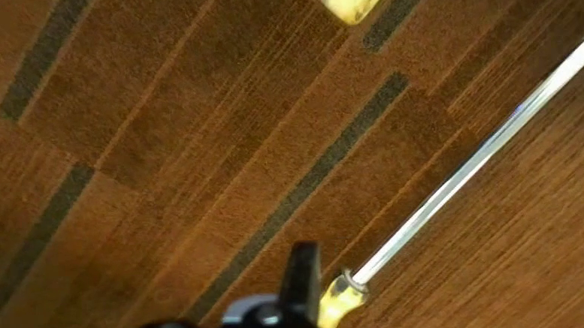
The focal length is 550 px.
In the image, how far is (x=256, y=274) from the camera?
58.23 inches

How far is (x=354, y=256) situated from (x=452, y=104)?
480 mm

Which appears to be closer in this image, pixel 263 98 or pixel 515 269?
pixel 263 98

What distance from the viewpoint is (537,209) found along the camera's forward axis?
138.2 centimetres

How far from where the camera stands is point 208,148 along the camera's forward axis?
1310mm

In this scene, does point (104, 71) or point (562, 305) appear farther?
point (562, 305)

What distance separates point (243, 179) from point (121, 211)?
0.305m

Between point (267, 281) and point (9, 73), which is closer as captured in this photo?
point (9, 73)

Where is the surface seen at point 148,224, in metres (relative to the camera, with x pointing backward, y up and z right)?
(-1.402, -0.150, -0.347)

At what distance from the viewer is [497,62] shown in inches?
47.74

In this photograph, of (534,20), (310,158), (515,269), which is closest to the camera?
(534,20)

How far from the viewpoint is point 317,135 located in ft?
4.245

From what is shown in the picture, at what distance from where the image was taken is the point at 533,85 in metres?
1.235

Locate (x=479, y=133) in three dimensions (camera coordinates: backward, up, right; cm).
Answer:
(-129.1, 7.5, 45.0)

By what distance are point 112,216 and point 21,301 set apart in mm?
372

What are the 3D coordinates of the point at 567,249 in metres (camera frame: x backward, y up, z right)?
(-1.439, -0.237, 0.764)

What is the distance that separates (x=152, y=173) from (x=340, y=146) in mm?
442

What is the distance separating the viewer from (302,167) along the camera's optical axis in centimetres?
133.3

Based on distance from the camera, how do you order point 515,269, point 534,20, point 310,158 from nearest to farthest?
point 534,20
point 310,158
point 515,269

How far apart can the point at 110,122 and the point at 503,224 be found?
0.993 meters

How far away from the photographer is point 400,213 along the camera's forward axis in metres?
1.394

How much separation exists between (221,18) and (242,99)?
17.7 cm

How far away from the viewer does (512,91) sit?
1244mm
